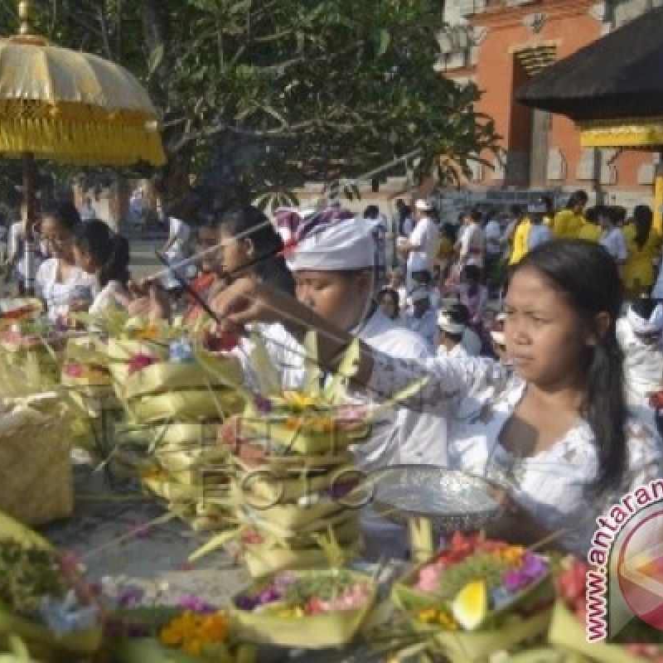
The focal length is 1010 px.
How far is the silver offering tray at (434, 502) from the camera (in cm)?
165.1
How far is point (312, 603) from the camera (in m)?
1.158
